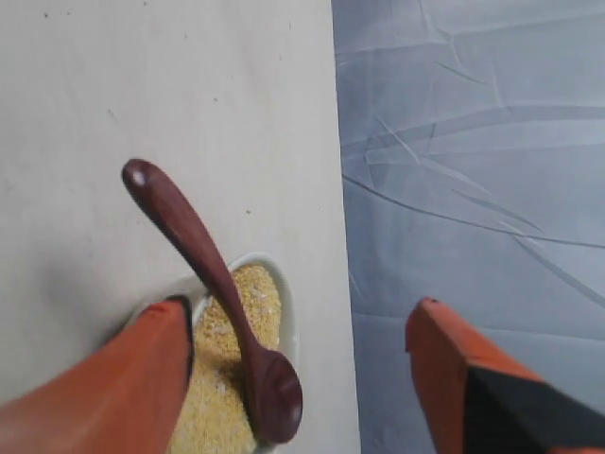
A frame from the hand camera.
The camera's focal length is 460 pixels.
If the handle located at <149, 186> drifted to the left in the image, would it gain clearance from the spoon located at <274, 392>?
yes
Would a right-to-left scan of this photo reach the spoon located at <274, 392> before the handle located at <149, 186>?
yes
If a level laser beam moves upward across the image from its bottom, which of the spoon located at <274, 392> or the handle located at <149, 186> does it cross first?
the spoon
